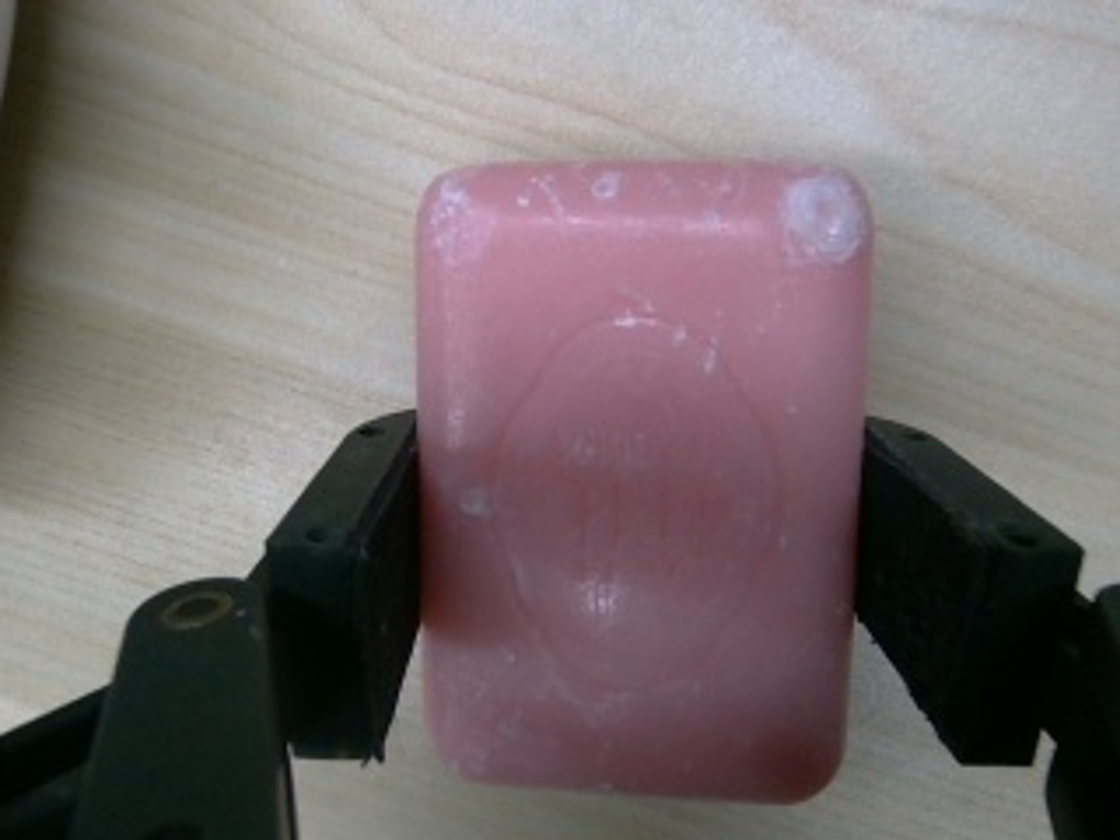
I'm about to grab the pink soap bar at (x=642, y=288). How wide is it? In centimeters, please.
4.6 cm
